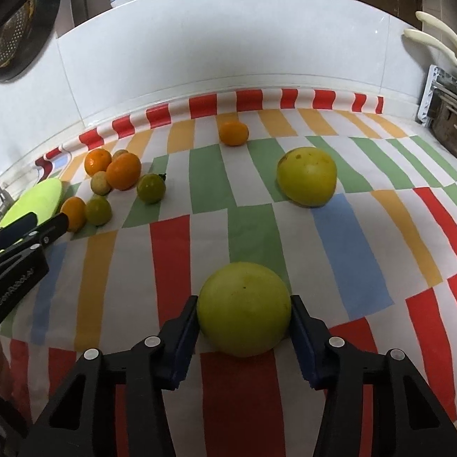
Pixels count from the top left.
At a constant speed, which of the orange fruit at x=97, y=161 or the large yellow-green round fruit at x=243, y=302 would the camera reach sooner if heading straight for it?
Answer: the large yellow-green round fruit
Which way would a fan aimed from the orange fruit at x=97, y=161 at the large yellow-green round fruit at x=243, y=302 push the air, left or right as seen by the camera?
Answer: right
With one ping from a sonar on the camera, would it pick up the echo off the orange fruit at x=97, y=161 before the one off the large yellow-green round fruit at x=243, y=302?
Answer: no
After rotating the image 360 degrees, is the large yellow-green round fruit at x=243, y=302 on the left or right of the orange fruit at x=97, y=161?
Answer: right
